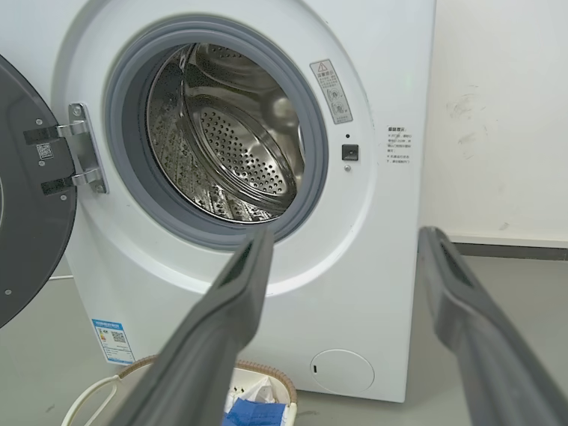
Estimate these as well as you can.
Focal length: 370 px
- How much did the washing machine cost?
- I can't tell the washing machine's price from the photo.
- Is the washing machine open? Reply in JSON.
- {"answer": "yes"}
- What's the depth to the surface at (486, 346)?
- about 6.8 centimetres
- Please compute the straight-line distance between the surface at (486, 346) and the white wall at (551, 101).
- about 106.9 centimetres
- what is distance between the surface at (417, 397) and the surface at (24, 388)
- about 79.5 centimetres
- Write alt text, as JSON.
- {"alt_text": "A gripper's two grey fingers in front of a white front-loading washing machine with its round door open, with a basket holding something blue on the floor below."}
- Give me the depth of the white wall at (551, 101).
- about 85.8 centimetres
